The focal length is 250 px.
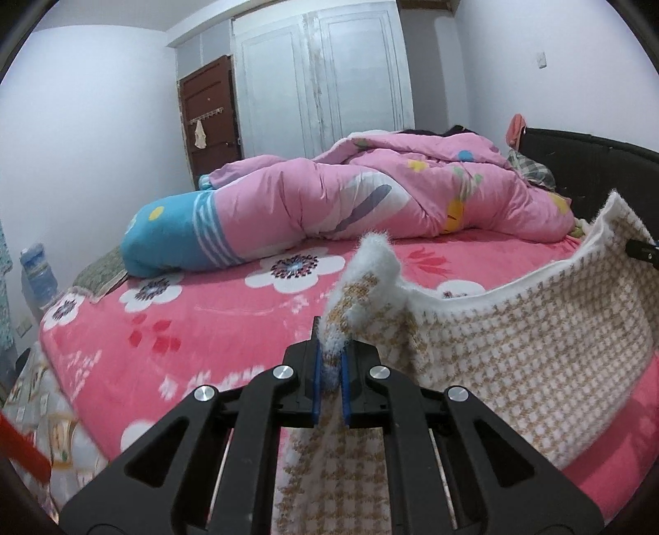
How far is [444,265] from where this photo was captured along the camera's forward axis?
567 mm

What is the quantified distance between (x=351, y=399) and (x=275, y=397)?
0.02m

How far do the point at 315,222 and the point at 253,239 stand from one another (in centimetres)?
17.6

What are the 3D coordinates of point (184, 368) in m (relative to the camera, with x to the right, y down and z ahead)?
(-0.248, 0.178, 0.346)

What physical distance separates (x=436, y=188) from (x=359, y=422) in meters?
0.70

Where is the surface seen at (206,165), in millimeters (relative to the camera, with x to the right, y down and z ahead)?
(-1374, -1062, 2387)

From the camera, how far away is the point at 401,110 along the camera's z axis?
1788mm

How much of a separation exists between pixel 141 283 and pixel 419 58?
3.06 m

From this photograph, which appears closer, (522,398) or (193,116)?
(522,398)

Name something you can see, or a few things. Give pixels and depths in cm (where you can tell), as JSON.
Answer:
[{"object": "white panelled wardrobe", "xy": [325, 78], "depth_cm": 179.9}, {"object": "dark brown wooden door", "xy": [210, 119], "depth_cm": 212.3}, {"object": "garment", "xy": [515, 342]}, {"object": "pink floral fleece cover", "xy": [214, 325], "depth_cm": 45.2}]

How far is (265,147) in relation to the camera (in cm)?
222.2

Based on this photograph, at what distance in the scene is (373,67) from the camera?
5.452ft

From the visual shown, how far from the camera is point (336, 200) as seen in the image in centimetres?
65.5

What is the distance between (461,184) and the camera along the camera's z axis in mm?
628

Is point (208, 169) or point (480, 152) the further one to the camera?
point (208, 169)

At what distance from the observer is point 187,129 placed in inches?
87.75

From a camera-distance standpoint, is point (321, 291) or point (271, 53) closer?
point (321, 291)

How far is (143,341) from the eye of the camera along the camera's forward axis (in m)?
0.41
